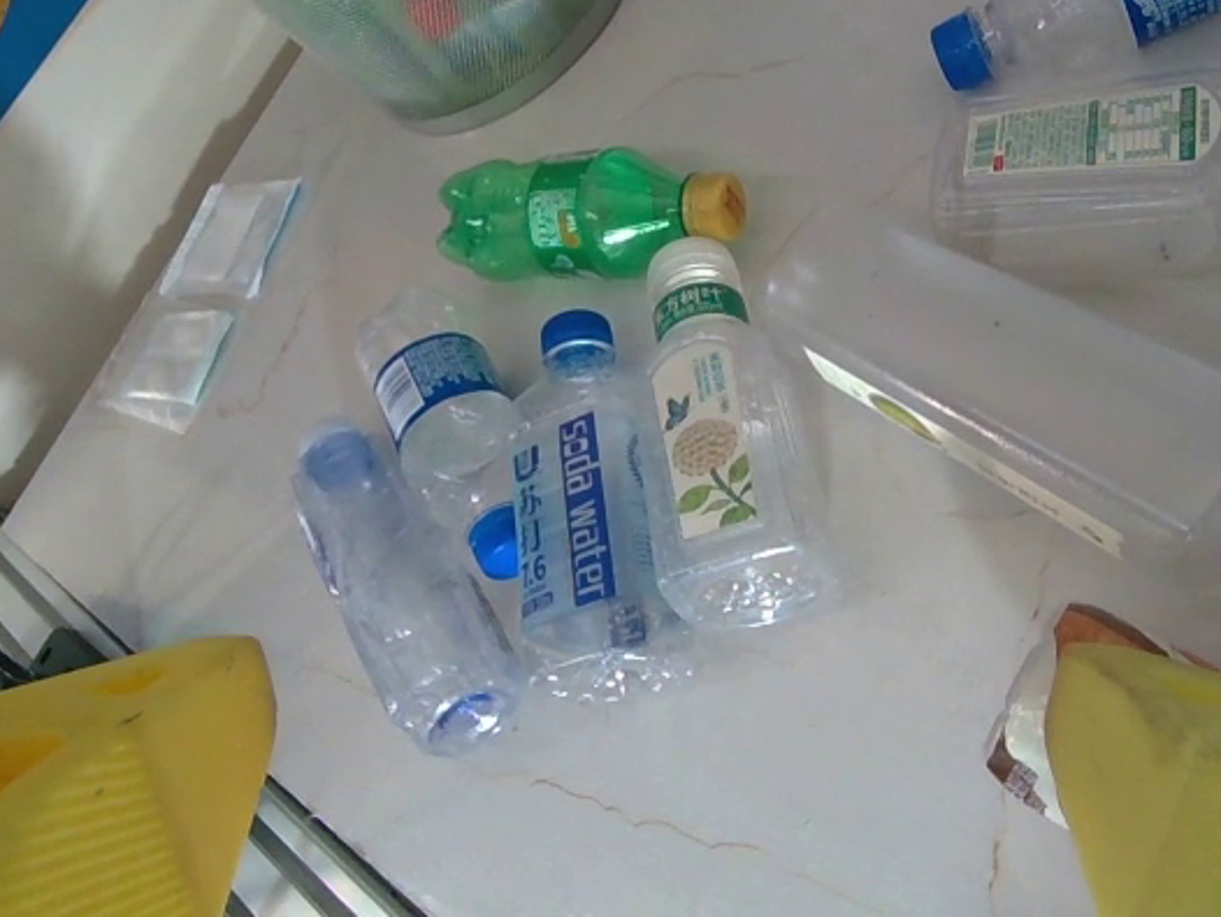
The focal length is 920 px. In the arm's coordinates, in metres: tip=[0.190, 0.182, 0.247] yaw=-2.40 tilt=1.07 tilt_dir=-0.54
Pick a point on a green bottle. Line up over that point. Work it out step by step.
Green bottle: pixel (593, 210)
Spot straight below the gripper: (1020, 826)
Offset right in the image ≈ -0.127 m
Offset up in the image ≈ 0.245 m
Image right, in the arm's axes = (cos(yaw), sin(yaw)) = (cos(-2.40), sin(-2.40)) = (-0.737, -0.675)
Image up, in the arm's axes = (-sin(yaw), cos(yaw)) = (0.675, -0.737)
Move = offset right · image right + offset up · image up = -0.127 · (-0.737, -0.675) + 0.245 · (0.675, -0.737) = (0.259, -0.095) m
Target = tip + move = (0.190, 0.182) + (0.259, -0.095) = (0.449, 0.087) m
Length of the move = √(0.259² + (-0.095)²) = 0.276 m
Already lined up (within 0.02 m)? 0.276 ≥ 0.02, so no
